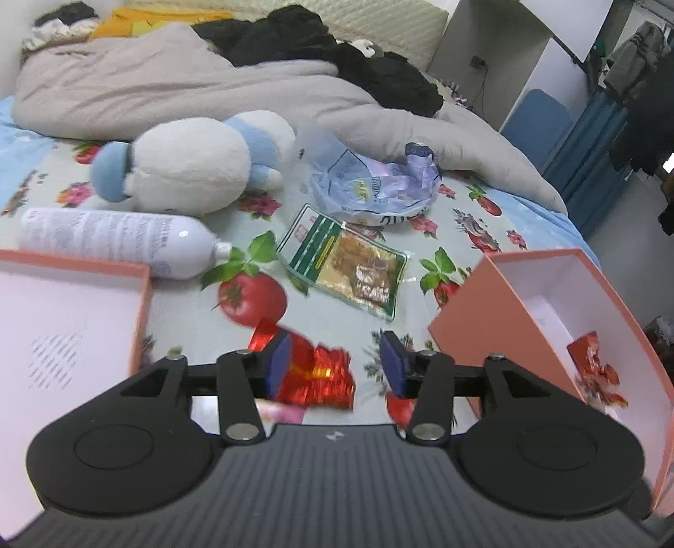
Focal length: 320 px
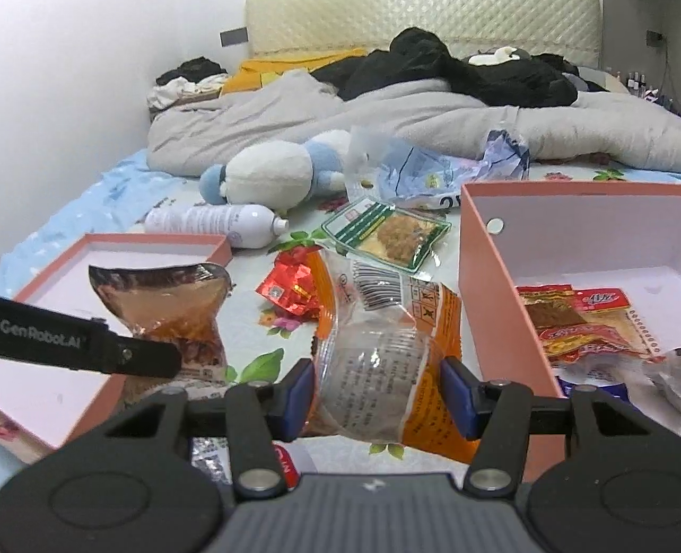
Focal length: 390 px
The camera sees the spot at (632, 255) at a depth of 15 inches.
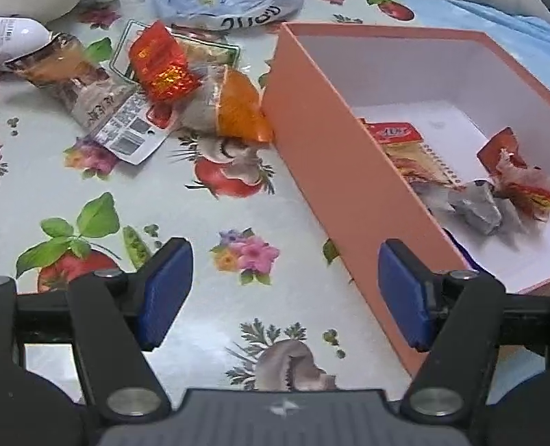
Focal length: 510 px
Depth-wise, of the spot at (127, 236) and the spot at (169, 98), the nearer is the spot at (127, 236).
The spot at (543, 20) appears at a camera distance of 40 inches.
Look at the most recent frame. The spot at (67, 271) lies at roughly 15 inches from the camera.
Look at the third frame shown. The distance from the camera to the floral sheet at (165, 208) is 18 inches.
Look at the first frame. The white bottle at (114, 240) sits 9 inches from the camera.
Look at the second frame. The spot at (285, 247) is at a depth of 21 inches.
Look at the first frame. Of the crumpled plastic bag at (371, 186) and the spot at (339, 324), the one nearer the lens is the spot at (339, 324).
